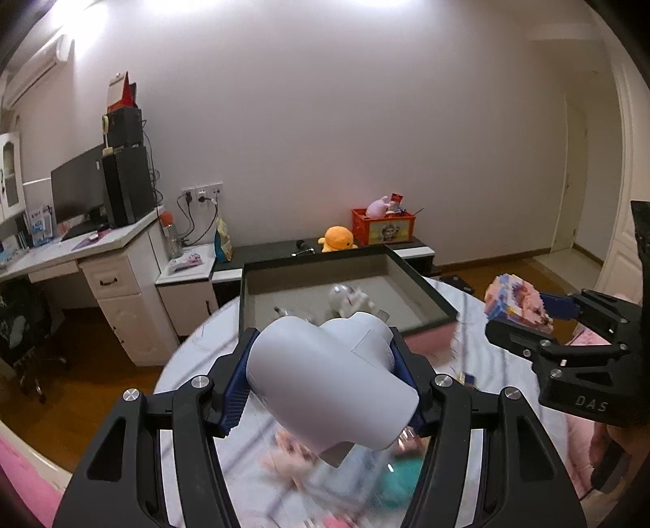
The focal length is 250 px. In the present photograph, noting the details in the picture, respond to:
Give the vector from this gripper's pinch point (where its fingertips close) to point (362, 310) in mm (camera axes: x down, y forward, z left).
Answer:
(26, 208, -60)

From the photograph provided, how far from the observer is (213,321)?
37.6 centimetres

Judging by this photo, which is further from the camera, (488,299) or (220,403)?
(488,299)

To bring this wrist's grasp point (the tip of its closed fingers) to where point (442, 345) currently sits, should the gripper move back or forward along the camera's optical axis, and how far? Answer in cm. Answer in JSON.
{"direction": "forward", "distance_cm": 17.1}

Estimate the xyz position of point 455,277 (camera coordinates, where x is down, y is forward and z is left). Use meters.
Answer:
(0.082, 1.752, -1.065)

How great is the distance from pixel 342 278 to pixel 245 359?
389 millimetres

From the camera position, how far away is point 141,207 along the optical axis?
0.99 metres

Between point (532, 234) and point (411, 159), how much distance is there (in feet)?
6.04

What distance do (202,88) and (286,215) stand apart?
89.3 centimetres

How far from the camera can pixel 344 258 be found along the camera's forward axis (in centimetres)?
47.0

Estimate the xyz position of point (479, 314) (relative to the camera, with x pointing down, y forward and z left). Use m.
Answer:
(0.080, 0.355, -0.272)

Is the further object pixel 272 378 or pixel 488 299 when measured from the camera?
pixel 488 299

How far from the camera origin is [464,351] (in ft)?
0.96

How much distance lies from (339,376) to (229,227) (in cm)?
141.3

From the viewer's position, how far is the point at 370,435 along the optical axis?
6.6 centimetres

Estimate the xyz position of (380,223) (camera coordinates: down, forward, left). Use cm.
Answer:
(-23.5, 131.1, -33.4)

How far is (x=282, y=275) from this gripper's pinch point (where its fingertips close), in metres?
0.33

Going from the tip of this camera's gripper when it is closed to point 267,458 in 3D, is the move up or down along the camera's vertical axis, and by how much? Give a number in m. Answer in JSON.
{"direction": "down", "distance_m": 0.150}

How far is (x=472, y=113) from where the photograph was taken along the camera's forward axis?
1296 mm

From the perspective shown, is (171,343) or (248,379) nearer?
(248,379)

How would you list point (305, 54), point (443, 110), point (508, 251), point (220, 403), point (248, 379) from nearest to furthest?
point (220, 403) < point (248, 379) < point (305, 54) < point (443, 110) < point (508, 251)

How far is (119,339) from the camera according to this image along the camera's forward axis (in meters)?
0.94

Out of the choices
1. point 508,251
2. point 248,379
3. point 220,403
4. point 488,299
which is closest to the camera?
point 220,403

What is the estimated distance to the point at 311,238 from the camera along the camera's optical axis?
1.50m

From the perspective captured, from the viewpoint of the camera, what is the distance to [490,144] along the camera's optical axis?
142.5cm

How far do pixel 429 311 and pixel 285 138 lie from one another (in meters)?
1.19

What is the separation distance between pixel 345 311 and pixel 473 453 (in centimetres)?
25.5
